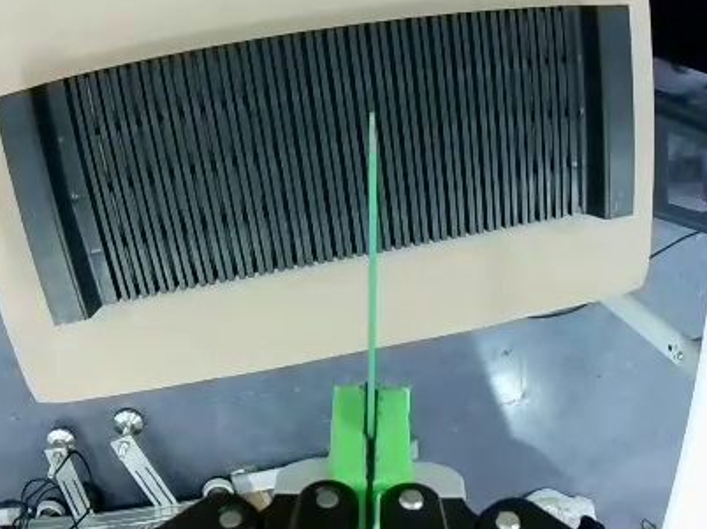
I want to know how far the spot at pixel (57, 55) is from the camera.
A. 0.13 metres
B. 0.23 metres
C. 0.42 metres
C.
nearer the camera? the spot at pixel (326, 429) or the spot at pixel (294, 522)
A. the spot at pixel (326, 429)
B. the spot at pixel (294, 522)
B.
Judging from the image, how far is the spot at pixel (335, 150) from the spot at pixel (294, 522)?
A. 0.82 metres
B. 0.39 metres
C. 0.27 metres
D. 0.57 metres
B.
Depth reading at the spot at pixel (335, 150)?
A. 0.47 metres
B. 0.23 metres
A.
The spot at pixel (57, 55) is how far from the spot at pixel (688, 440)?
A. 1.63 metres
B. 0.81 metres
B.
